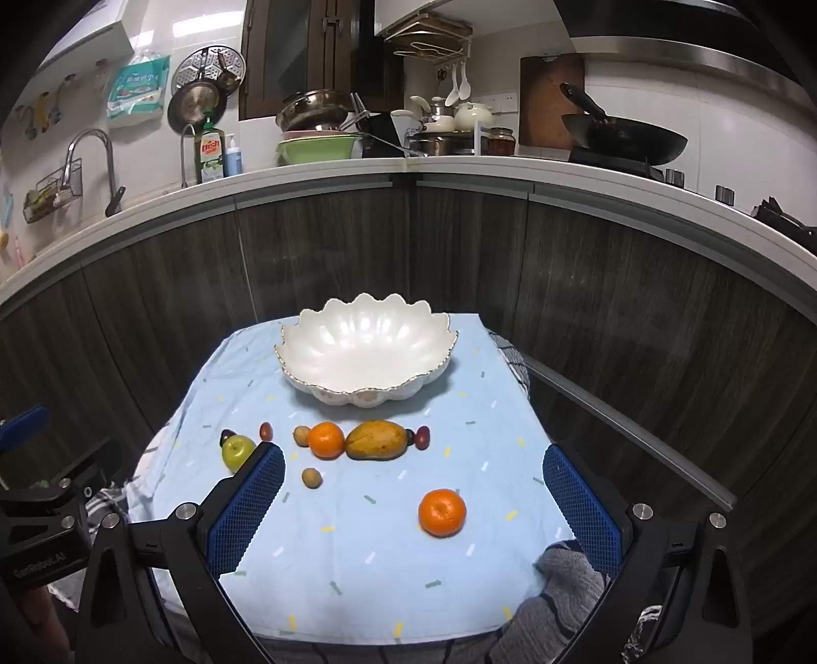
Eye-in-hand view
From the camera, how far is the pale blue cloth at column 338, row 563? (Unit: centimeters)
24.9 cm
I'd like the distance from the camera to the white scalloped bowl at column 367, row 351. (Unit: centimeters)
56.2 cm
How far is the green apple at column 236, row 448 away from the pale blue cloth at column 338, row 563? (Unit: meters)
0.181 m
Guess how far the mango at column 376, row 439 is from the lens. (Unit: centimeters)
35.7 cm
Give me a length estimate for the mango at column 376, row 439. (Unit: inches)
2.9 in
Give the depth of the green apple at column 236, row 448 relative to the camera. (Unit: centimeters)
32.1 cm
